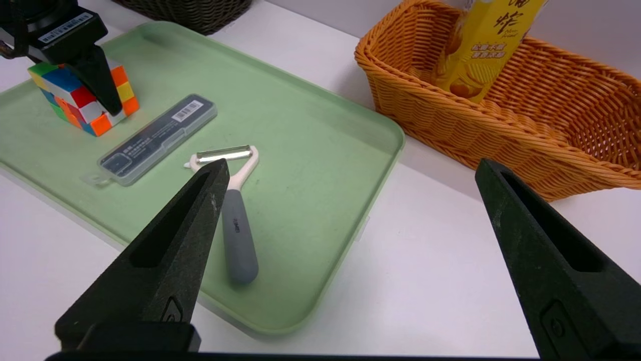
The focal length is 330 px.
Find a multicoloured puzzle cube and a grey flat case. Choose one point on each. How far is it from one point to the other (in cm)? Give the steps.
Multicoloured puzzle cube: pixel (83, 95), depth ≈ 28.9 cm
Grey flat case: pixel (157, 138), depth ≈ 31.2 cm
Gap in the image plane ≈ 6.6 cm
Depth gap = 31.2 - 28.9 = 2.3 cm
Distance = √(gap in the image plane² + depth gap²) = √(6.6² + 2.3²) = 7.0 cm
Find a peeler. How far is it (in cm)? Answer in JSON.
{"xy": [236, 215], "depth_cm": 26.7}
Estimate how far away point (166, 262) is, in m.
0.073
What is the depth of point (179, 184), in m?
0.302
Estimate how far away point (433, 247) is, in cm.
29.8
